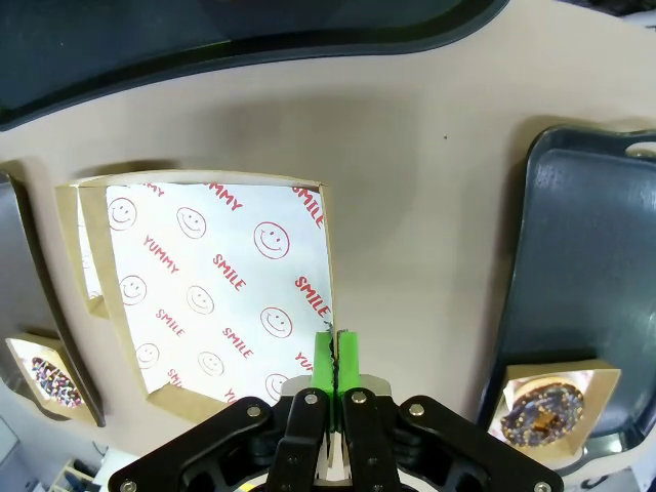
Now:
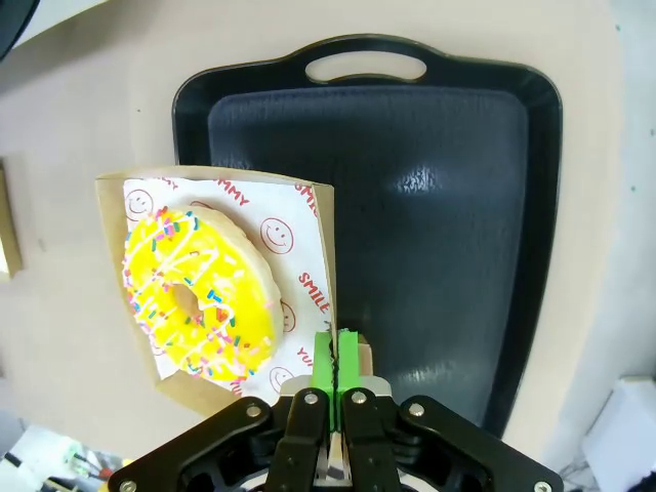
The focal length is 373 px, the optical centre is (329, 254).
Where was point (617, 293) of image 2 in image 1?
out of view
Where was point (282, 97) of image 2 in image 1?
[598, 160]
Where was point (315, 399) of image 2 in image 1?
on the gripper
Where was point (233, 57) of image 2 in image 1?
[559, 108]
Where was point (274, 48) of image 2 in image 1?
[594, 110]
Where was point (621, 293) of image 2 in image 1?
out of view
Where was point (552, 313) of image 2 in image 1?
out of view
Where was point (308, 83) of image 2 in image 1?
[621, 153]
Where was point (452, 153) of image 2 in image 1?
out of view
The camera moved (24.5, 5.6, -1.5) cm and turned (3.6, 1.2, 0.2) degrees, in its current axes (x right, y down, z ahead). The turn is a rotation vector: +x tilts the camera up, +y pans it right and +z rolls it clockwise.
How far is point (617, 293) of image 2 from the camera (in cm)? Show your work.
Match in image 1: out of view, so can't triangulate
Estimated depth: about 118.5 cm
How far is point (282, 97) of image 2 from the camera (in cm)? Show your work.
Match in image 1: (598, 160)
Lens distortion: too large to triangulate
Estimated depth: about 26.0 cm
